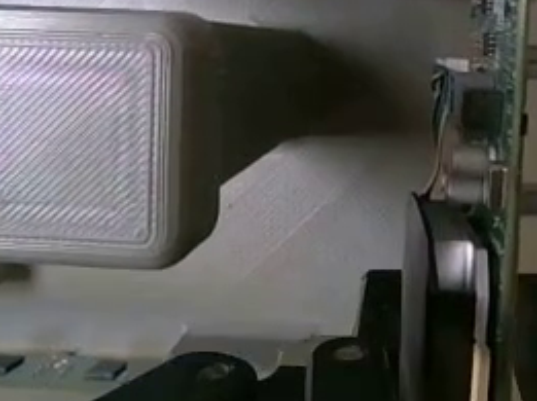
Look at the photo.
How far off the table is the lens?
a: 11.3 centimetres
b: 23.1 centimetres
b: 23.1 centimetres
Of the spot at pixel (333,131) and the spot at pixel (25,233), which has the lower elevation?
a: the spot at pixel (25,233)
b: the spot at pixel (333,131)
b: the spot at pixel (333,131)
